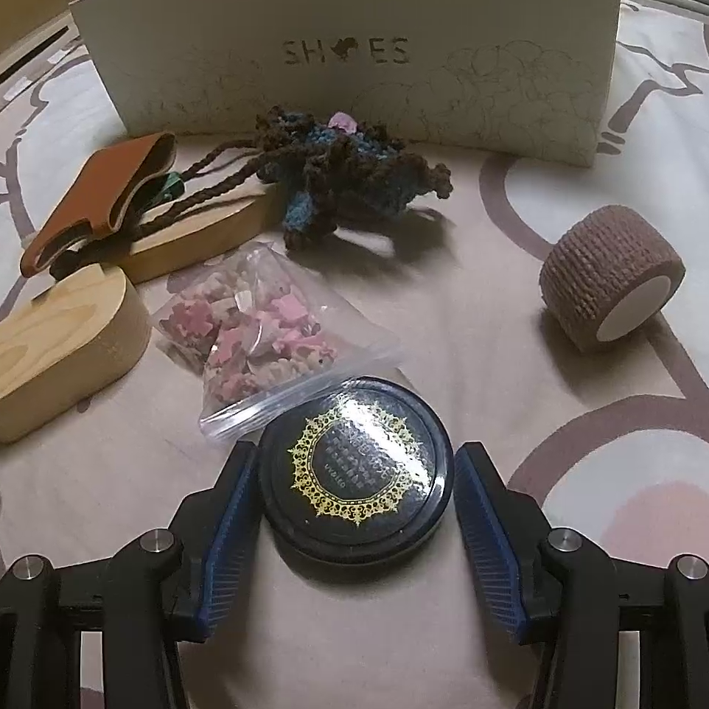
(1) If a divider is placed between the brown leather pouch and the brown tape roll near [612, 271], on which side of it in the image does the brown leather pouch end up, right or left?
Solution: left
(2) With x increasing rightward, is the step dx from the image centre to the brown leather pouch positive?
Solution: no
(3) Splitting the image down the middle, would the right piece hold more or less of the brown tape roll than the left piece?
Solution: more
